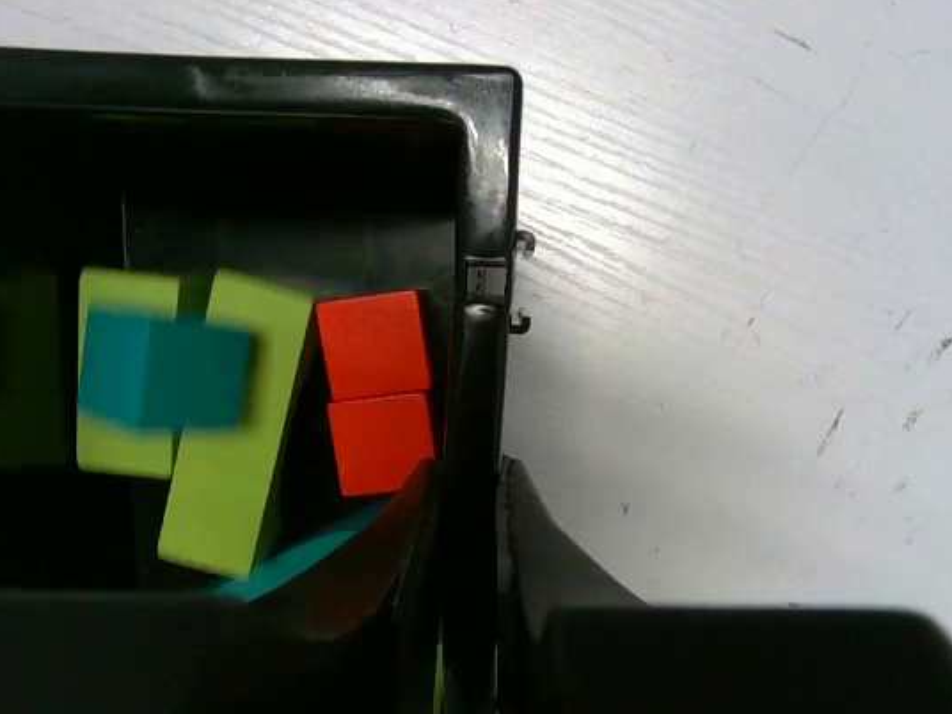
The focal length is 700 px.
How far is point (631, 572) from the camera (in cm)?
21.2
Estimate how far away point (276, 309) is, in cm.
16.8
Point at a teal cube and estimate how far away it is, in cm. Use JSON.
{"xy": [164, 368], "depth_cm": 15.4}
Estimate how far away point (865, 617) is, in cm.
3.5
